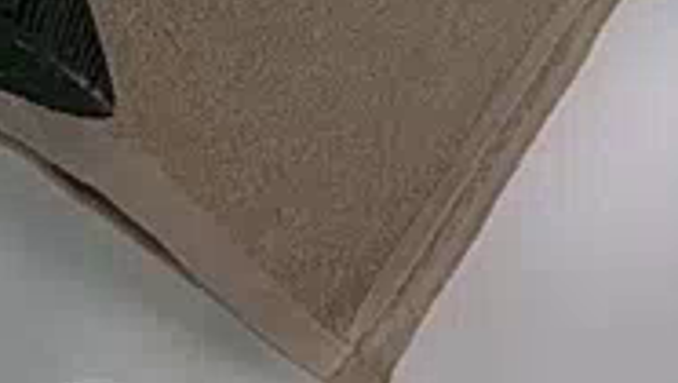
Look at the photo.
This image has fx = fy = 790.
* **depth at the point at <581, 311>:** 34 centimeters.
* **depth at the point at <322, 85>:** 29 centimeters.
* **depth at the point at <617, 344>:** 35 centimeters.
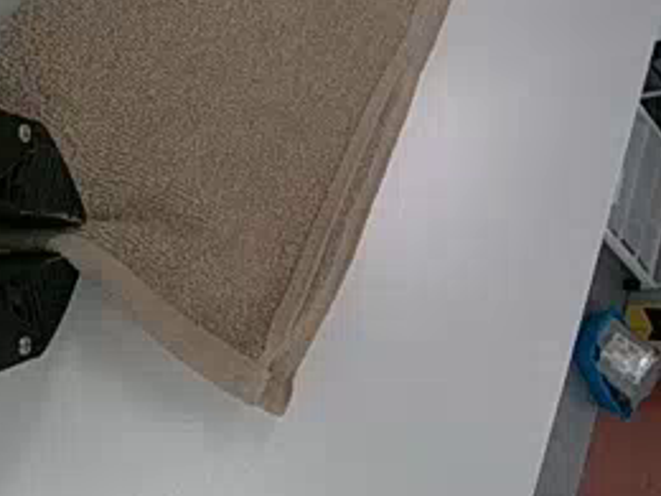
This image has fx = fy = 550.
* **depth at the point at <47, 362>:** 19 centimeters.
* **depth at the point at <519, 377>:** 35 centimeters.
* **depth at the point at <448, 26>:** 33 centimeters.
